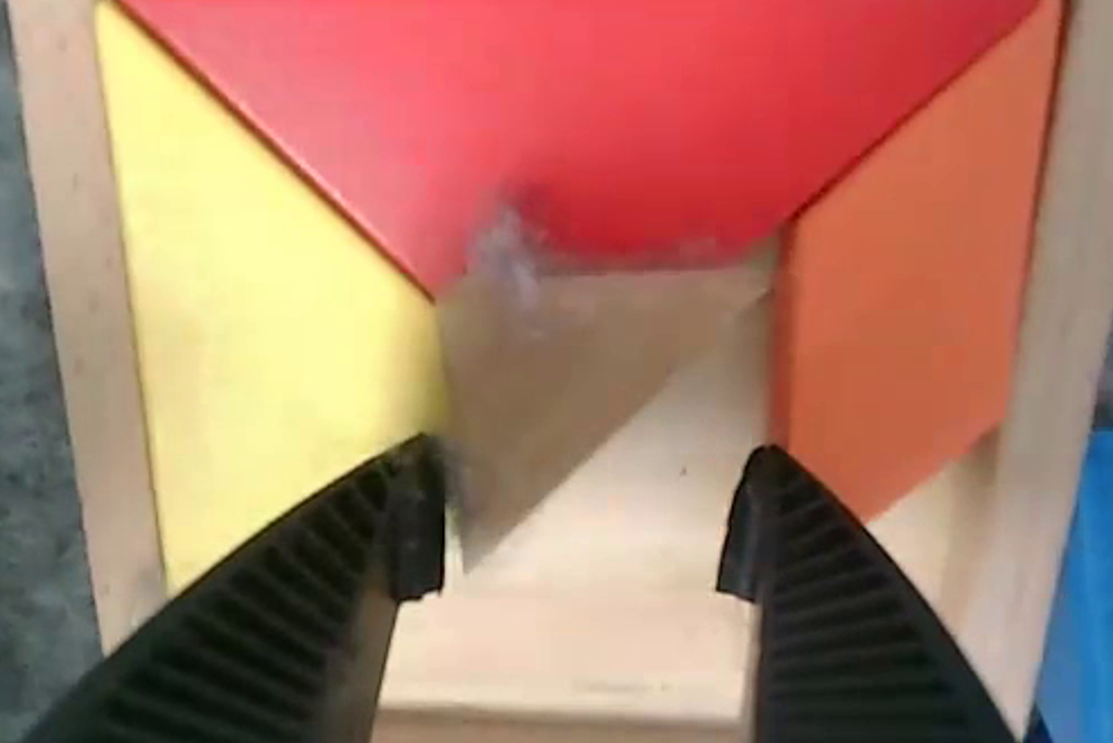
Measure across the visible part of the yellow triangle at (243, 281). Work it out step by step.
Real span ≈ 3.4 cm
Edges: (132, 296), (387, 263)
Span in the image = sqrt((387 - 132)^2 + (296 - 263)^2) = 257 px
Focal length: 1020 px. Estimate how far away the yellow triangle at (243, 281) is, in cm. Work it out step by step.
Distance from the camera = focal length * real span / span in the image = 1020 * 3.4 / 257 = 13.5 cm
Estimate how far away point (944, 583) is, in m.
0.135
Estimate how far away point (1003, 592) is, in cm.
13.3
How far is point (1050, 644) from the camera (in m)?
0.134
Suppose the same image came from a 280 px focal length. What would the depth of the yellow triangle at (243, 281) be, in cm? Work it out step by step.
Distance from the camera = focal length * real span / span in the image = 280 * 3.4 / 257 = 3.7 cm
